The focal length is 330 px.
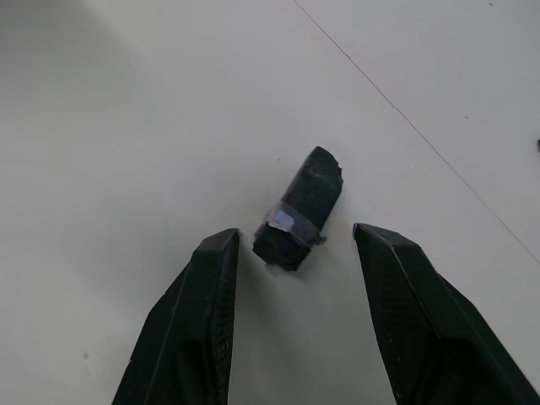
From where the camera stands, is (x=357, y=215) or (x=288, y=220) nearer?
(x=288, y=220)

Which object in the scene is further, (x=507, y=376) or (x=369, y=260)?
(x=369, y=260)

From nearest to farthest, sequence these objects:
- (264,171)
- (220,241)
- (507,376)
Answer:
(507,376) → (220,241) → (264,171)

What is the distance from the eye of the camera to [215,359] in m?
0.066

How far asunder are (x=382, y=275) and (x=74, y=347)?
83 mm

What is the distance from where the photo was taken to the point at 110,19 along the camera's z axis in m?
0.120

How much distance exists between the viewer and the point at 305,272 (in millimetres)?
106

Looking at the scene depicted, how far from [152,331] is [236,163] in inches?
2.47

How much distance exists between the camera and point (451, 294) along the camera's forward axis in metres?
0.065

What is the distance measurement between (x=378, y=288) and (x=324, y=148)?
0.189 ft

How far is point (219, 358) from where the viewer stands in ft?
0.228

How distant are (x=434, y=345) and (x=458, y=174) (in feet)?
0.354

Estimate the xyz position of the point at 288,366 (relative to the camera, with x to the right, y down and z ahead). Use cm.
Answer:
(0.6, 4.7, 9.5)

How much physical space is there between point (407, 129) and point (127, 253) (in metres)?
0.122

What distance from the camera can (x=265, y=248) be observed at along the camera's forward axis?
0.096 m

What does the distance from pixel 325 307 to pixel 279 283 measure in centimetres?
1.6

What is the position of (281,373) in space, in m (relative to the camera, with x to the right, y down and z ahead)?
(0.004, 0.049, 0.094)

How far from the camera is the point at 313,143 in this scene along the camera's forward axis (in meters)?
0.123

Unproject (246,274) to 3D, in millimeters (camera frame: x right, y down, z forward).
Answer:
(-6, 22, 102)

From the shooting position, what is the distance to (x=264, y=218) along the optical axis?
0.355 ft

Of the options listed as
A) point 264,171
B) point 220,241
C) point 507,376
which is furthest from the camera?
point 264,171

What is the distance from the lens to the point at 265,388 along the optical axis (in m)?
0.091
